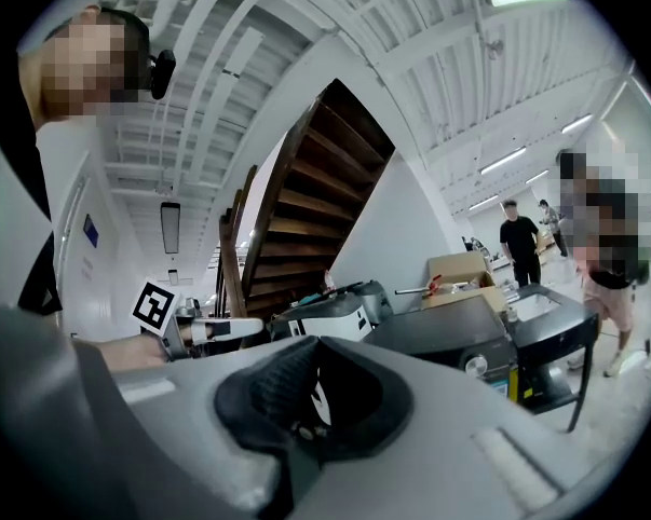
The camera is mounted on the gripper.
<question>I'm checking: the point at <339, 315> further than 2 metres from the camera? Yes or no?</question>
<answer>no</answer>
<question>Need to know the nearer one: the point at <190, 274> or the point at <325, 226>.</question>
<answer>point at <325, 226></answer>
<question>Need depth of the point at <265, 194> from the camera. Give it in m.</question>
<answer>1.30</answer>
